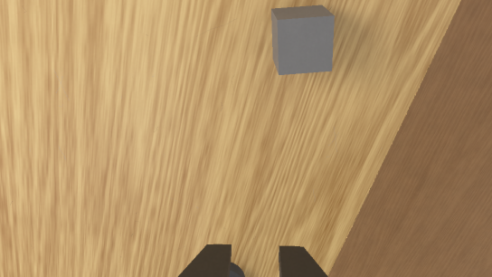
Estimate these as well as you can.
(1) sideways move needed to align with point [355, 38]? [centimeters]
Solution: 10.5 to the right
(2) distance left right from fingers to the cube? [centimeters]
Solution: 4.1 to the right
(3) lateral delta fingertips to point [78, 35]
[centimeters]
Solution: 18.9 to the left
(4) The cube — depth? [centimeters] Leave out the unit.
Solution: 37.4
